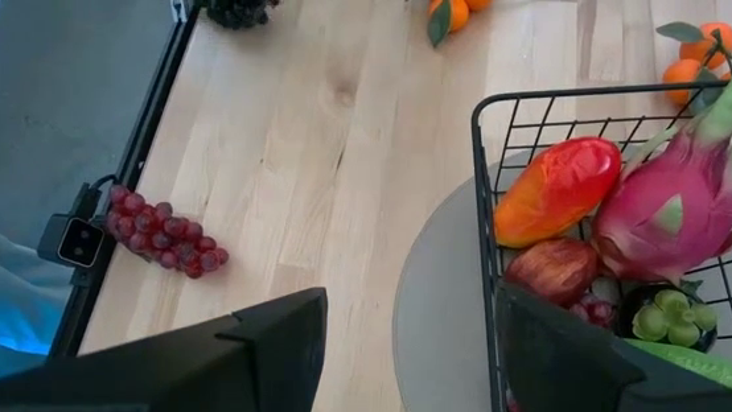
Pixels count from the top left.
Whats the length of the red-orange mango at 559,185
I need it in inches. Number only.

4.5

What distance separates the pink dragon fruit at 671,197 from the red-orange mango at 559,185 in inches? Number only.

2.9

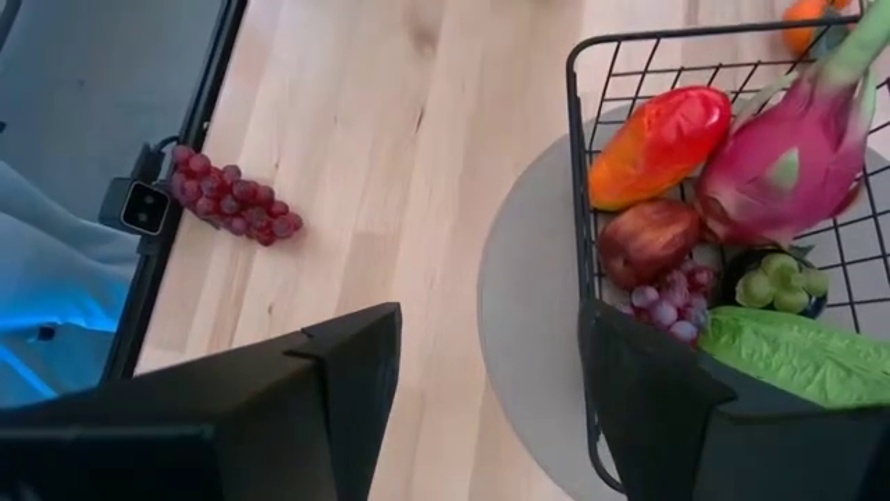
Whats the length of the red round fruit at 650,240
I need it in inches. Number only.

3.0

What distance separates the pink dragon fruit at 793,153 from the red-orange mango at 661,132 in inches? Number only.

3.0

